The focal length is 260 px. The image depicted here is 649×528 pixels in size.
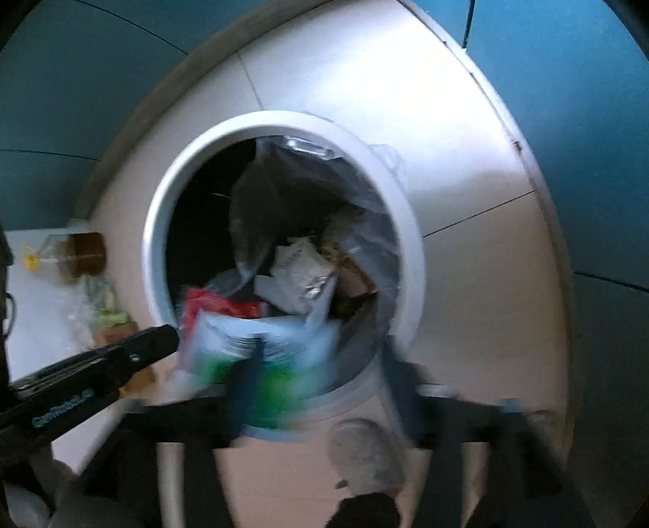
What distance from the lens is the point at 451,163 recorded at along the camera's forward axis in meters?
0.286

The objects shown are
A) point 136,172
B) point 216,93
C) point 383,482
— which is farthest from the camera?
point 136,172

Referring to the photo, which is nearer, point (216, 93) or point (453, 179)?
point (453, 179)

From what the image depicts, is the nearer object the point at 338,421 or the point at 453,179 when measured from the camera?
the point at 453,179

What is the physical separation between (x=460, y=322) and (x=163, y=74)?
735mm

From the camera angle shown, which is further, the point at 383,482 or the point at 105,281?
the point at 105,281

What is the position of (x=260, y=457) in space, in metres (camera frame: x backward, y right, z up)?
(-0.451, -0.143, -0.431)

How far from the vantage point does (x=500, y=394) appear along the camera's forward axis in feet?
0.934

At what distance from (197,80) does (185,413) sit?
623mm

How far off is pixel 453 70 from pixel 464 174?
0.167m

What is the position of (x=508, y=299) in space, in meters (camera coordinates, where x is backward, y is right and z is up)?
(-0.282, 0.245, -0.046)

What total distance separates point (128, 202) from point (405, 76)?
674 millimetres

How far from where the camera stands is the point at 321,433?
382 millimetres

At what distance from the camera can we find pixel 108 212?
571 millimetres

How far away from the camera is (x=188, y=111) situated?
1.398ft

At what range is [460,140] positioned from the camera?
0.278m

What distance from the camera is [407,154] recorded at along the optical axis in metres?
0.298

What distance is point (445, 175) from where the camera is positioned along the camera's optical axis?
29.0 centimetres

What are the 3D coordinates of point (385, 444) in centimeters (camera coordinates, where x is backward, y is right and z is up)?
(-33.2, 9.7, -28.6)

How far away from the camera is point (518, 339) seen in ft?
0.910

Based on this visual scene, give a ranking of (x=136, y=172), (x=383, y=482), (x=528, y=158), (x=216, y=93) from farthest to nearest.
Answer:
(x=136, y=172) → (x=216, y=93) → (x=383, y=482) → (x=528, y=158)

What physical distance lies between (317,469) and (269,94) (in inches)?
27.39

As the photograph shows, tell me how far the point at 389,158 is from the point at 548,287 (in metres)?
0.280
